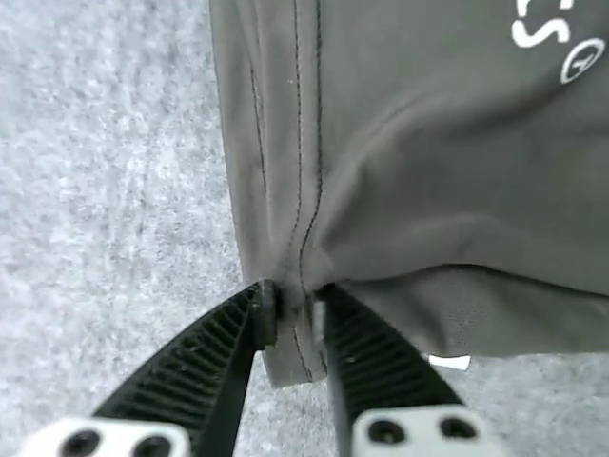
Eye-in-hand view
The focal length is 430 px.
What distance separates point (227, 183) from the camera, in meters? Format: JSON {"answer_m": 0.145}
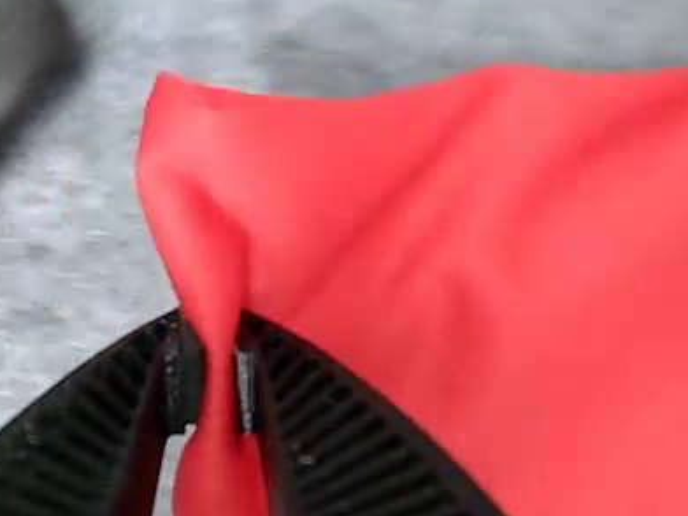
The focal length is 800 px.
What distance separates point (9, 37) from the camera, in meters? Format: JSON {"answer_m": 0.117}
